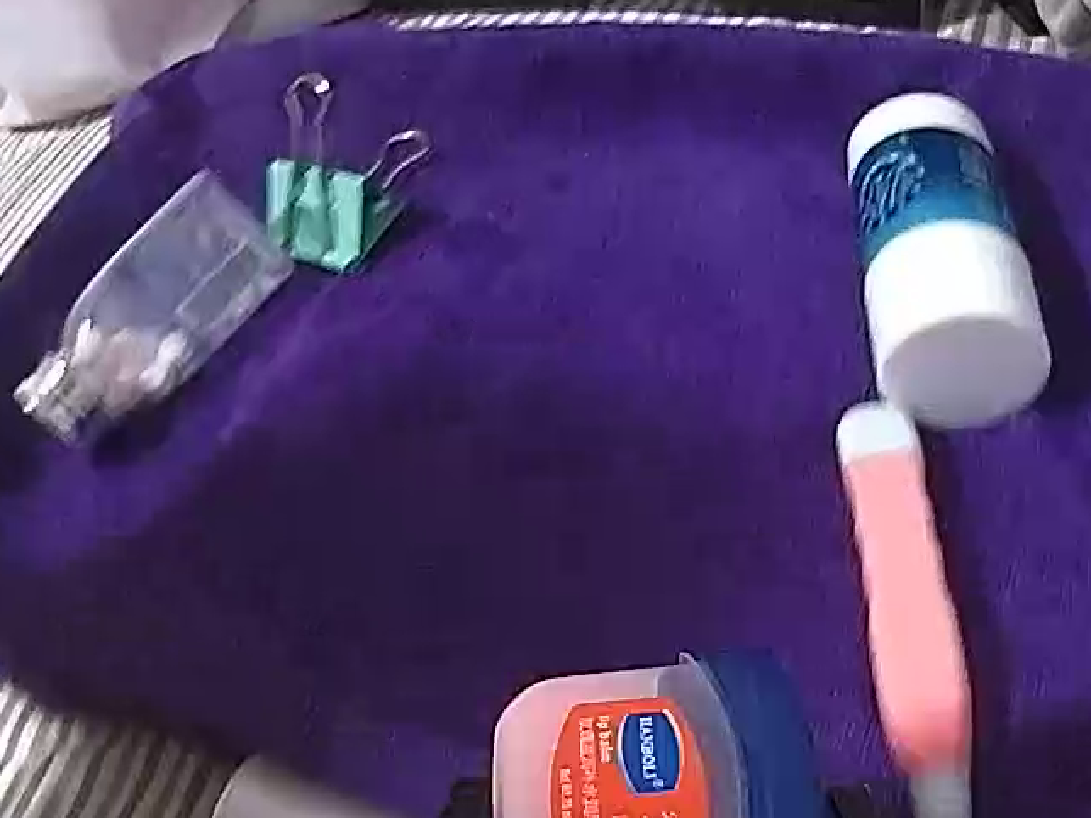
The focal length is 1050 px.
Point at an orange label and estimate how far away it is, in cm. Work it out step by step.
Pixel: (635, 813)
Endpoints: (554, 814), (708, 806)
Span in pixels = sqrt((708 - 554)^2 + (814 - 806)^2) = 154 px
Physical span ≈ 1.7 cm
Distance from the camera = focal length * physical span / span in pixels = 1050 * 1.7 / 154 = 11.6 cm
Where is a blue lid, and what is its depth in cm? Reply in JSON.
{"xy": [786, 805], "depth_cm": 10.8}
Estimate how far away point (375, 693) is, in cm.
20.8
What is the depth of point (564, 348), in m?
0.248
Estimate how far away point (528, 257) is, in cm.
26.8
